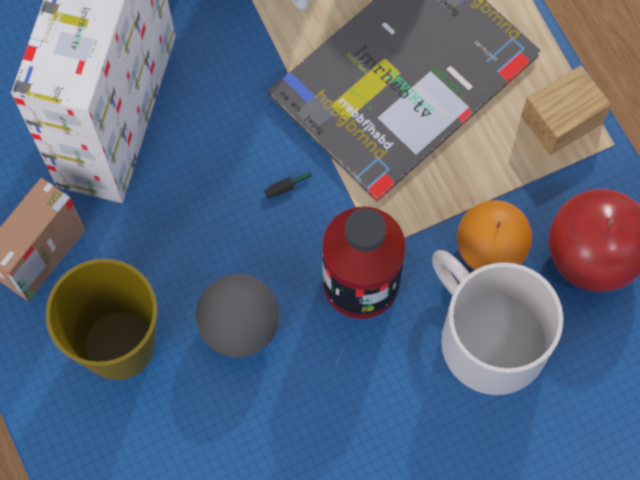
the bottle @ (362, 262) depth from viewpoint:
110.2 cm
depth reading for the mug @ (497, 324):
119.9 cm
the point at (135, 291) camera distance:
114.9 cm
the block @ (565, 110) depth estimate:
122.0 cm
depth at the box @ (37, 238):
114.5 cm
